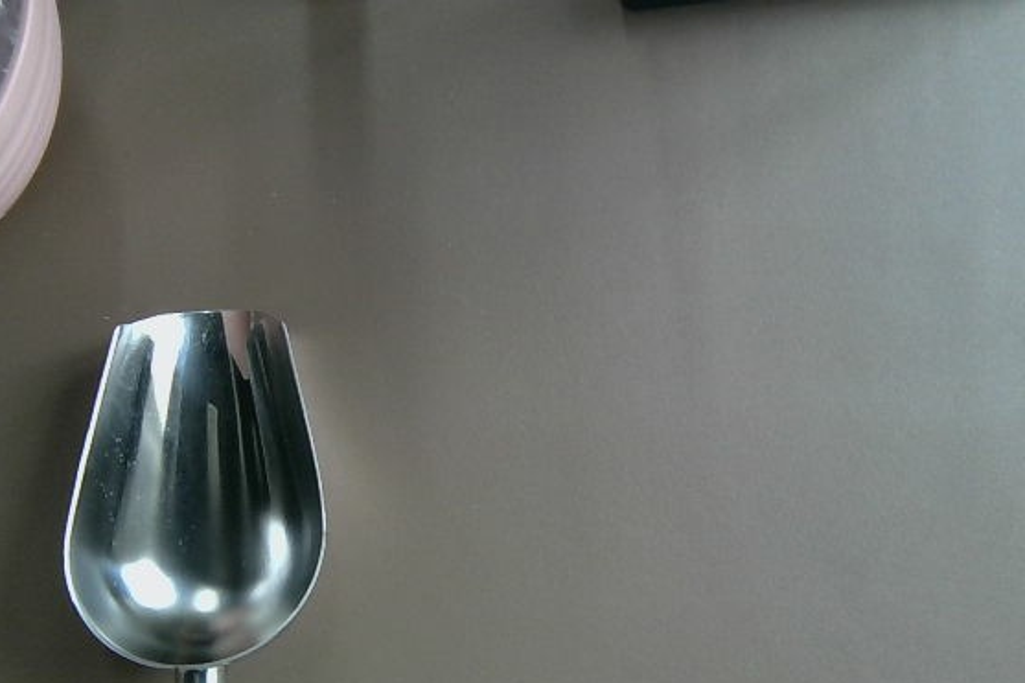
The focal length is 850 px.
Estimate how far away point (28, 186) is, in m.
0.371
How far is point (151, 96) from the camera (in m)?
0.375
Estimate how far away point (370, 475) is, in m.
0.362
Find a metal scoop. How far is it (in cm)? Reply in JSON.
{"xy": [197, 516], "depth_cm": 34.2}
